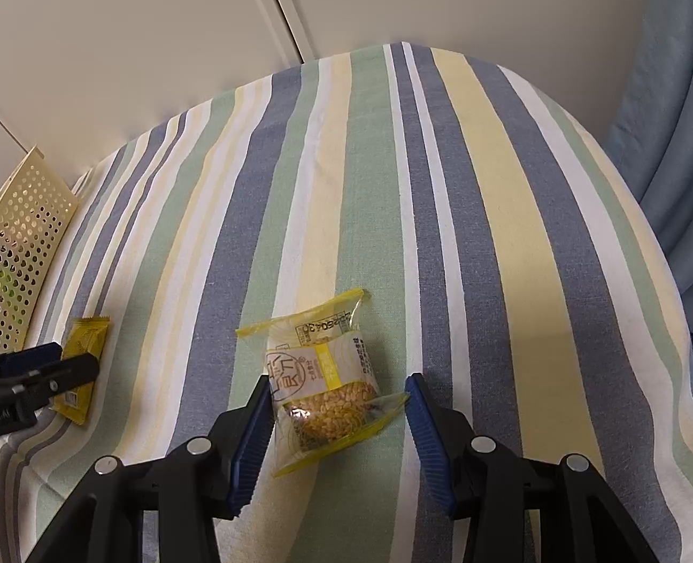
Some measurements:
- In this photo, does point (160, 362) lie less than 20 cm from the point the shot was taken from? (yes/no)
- Yes.
